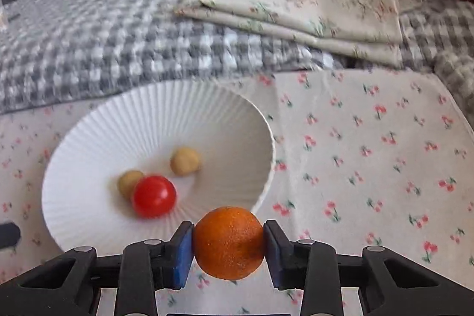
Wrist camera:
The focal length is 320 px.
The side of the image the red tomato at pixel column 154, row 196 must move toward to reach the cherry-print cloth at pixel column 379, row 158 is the right.
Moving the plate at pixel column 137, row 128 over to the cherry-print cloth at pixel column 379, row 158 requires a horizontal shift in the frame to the right.
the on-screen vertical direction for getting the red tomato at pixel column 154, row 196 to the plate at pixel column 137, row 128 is up
